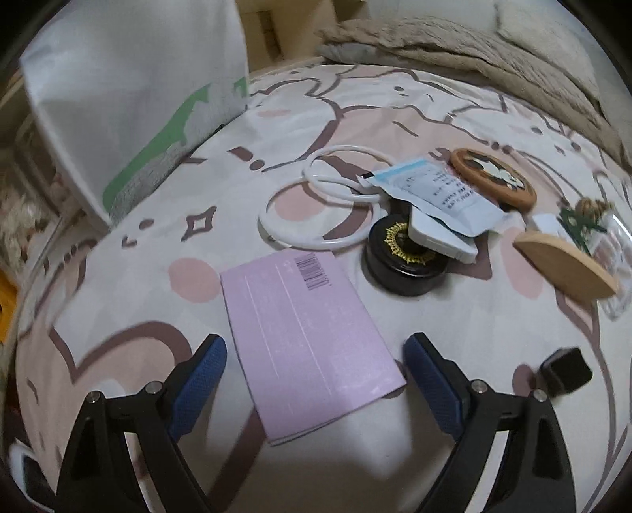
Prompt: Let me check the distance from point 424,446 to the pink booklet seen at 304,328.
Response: 8.2 cm

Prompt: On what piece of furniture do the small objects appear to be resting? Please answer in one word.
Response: Bed

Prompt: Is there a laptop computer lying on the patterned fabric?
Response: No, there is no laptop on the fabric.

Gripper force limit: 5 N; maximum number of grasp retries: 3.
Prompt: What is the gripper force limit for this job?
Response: 5 N

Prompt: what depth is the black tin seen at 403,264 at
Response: 11.6 cm

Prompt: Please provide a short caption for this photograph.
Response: Assorted small items on patterned bedding

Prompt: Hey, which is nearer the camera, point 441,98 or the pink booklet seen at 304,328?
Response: the pink booklet seen at 304,328

